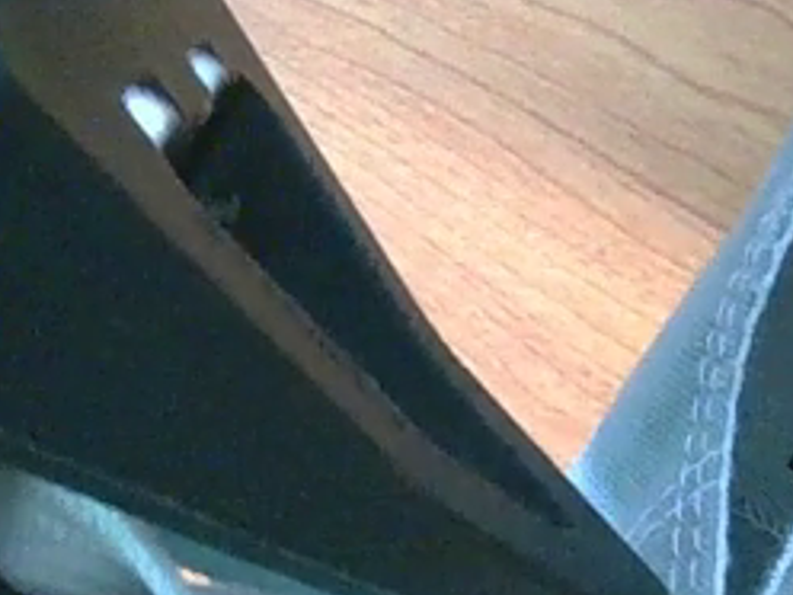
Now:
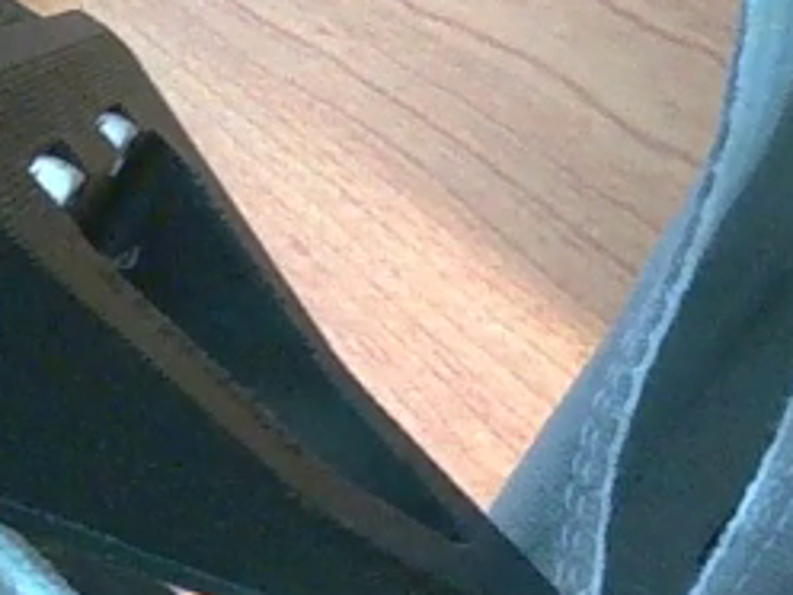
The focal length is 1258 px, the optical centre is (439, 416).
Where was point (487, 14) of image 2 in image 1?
out of view
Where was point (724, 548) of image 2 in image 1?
out of view
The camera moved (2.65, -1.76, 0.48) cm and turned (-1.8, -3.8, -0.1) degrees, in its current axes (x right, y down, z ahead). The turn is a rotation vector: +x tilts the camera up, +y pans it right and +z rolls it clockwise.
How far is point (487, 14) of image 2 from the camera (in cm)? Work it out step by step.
Same point in image 1: out of view, so can't triangulate
Depth: about 24.1 cm
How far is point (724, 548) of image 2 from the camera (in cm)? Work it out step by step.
Same point in image 1: out of view, so can't triangulate
Depth: about 12.1 cm
